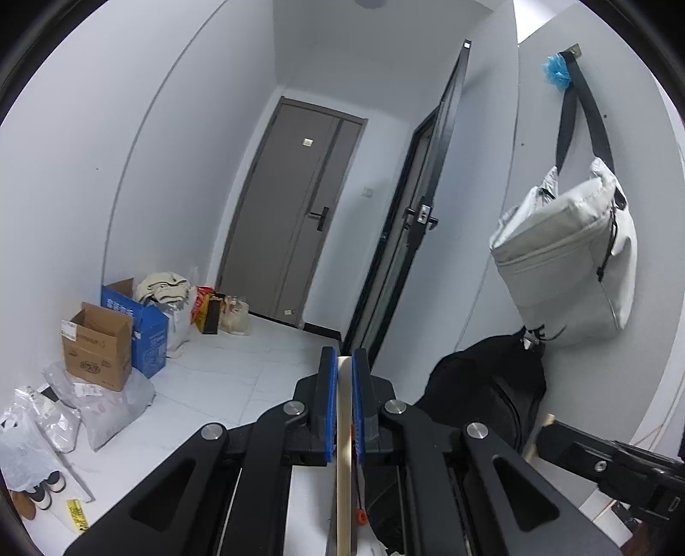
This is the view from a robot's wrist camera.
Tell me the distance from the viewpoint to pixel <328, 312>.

I'd estimate 235.1 centimeters.

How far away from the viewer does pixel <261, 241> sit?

It's about 220.6 centimeters away.

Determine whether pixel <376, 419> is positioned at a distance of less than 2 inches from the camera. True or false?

False.

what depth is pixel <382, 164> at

It's about 211.6 centimeters away.

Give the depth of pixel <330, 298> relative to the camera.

About 232.8 centimeters.

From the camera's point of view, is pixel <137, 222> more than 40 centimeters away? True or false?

True.

